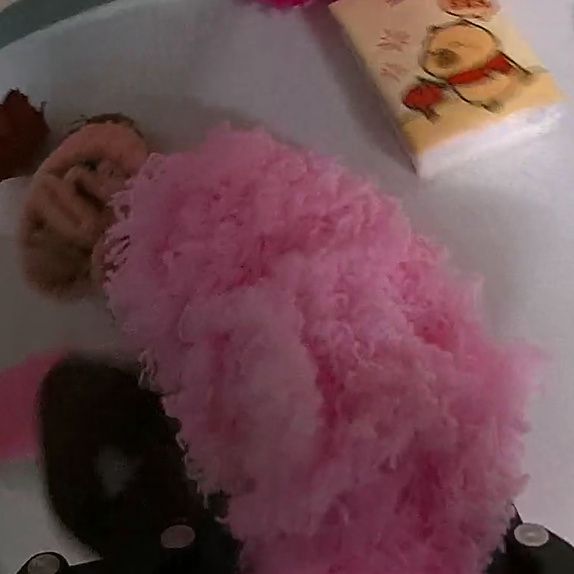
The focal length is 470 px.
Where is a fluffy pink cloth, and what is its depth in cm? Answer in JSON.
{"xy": [332, 374], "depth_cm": 8.5}
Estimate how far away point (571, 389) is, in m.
0.138
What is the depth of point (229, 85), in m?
0.164
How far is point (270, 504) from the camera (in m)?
0.080
